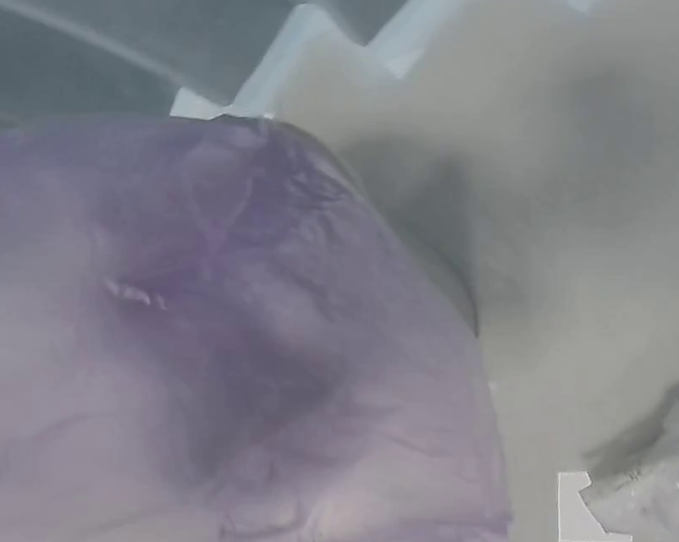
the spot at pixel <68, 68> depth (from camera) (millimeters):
493
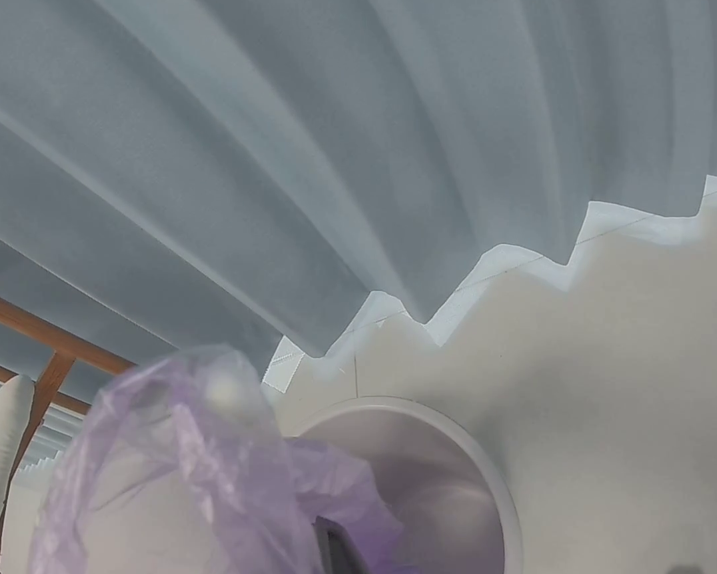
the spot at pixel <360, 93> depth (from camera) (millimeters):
328
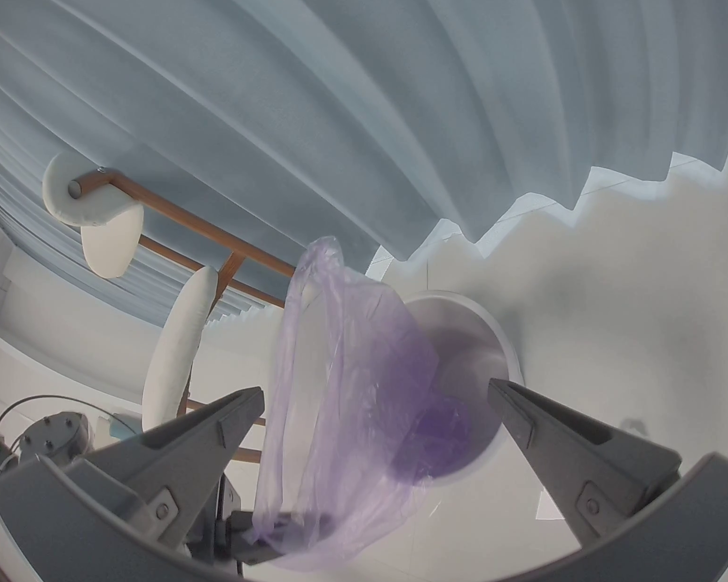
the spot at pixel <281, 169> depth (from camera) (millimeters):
492
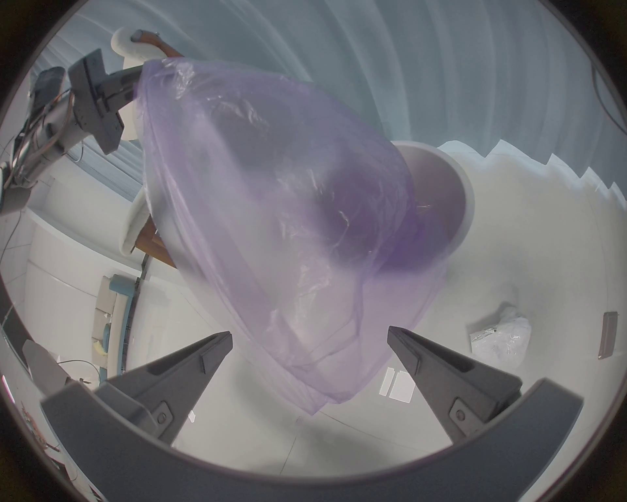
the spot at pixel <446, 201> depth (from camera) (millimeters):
202
